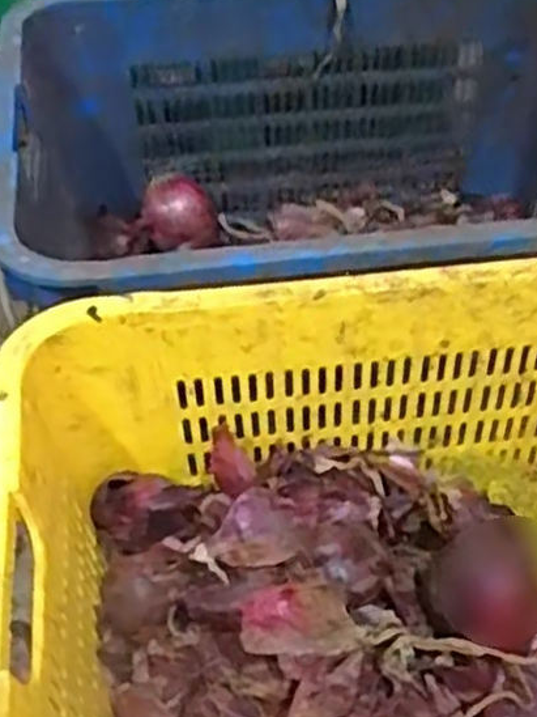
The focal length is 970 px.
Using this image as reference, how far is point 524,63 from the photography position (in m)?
1.080

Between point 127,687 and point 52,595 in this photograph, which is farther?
point 127,687

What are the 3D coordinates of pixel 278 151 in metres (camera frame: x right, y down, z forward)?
(0.014, -0.247, 1.189)

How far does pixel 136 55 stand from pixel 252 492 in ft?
1.791

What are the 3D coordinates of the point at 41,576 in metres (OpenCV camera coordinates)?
(-0.142, 0.136, 0.607)

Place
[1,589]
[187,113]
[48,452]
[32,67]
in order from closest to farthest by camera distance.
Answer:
[1,589] → [48,452] → [32,67] → [187,113]

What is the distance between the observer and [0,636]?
0.538 metres

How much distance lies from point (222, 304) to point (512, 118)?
1.925ft

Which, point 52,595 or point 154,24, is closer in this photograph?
point 52,595

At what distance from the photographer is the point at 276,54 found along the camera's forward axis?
1.078 meters

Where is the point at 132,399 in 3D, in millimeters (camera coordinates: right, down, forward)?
(-105, 32, 760)

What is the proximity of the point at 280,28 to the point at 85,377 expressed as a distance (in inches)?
20.07

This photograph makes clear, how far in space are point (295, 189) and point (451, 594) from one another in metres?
0.677

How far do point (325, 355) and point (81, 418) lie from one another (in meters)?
0.192

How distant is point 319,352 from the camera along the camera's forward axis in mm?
745

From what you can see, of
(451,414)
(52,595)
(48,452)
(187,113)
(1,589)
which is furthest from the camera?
(187,113)

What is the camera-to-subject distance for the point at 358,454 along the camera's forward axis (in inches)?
32.12

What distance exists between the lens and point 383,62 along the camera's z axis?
1097 millimetres

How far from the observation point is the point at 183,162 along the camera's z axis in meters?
1.184

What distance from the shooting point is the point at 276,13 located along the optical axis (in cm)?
104.3

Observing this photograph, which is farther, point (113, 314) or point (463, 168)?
point (463, 168)

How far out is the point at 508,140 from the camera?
1.178 metres

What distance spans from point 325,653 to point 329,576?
0.054 metres
